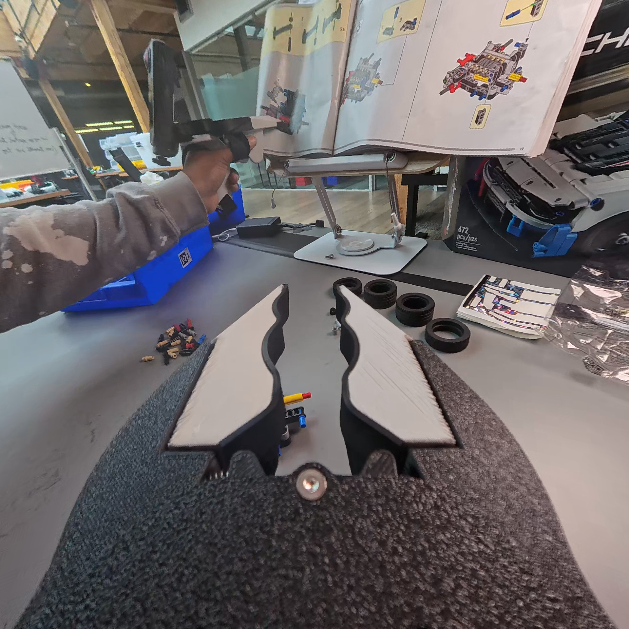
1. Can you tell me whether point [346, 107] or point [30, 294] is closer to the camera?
That's point [30, 294].
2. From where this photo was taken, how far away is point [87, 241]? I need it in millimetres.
I'd say 312 mm.
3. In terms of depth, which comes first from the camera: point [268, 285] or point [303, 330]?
Should be point [303, 330].
